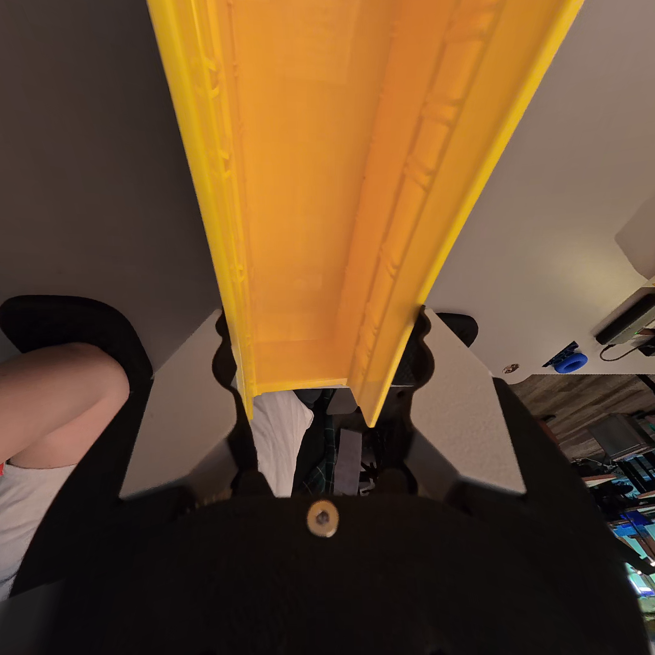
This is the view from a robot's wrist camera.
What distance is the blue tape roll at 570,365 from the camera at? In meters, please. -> 0.67 m.
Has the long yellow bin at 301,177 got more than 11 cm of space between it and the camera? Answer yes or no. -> Yes.
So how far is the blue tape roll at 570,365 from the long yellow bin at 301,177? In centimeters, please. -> 80 cm.
